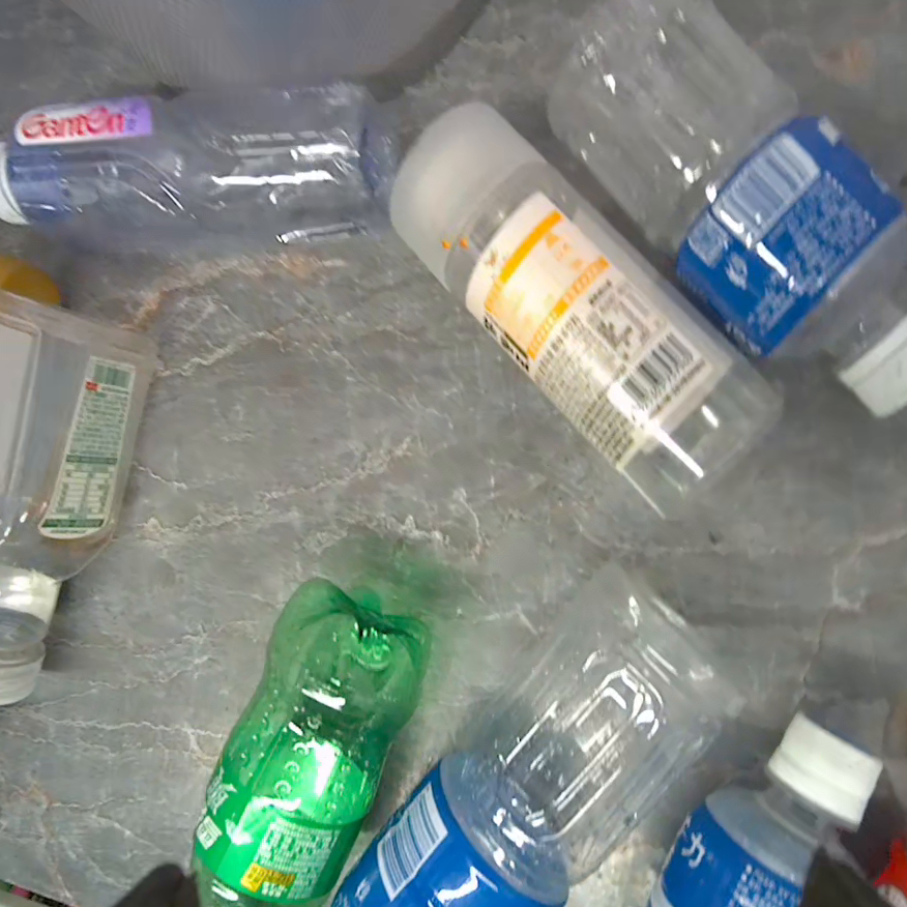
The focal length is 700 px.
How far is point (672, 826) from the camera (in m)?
0.279
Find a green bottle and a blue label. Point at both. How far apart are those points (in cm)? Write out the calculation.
Green bottle: at (332, 702), depth ≈ 25.1 cm
Blue label: at (801, 210), depth ≈ 21.7 cm
Gap in the image plane ≈ 21.6 cm
Depth gap = 25.1 - 21.7 = 3.4 cm
Straight-line distance = √(gap in the image plane² + depth gap²) = √(21.6² + 3.4²) = 21.9 cm
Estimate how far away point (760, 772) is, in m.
0.272
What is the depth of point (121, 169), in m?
0.279
